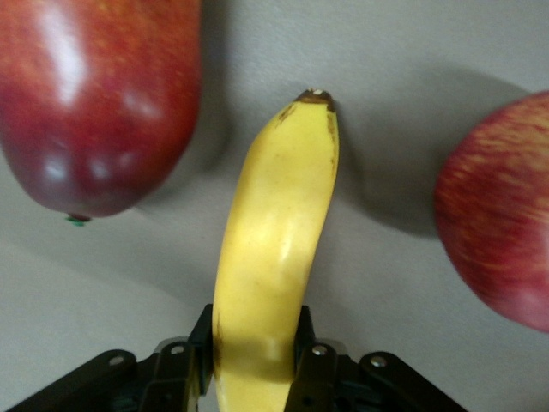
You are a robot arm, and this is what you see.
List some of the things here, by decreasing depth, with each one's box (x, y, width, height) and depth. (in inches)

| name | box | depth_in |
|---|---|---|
| red apple | [0, 0, 201, 220] | 3.7 |
| red apple | [435, 92, 114, 240] | 3.6 |

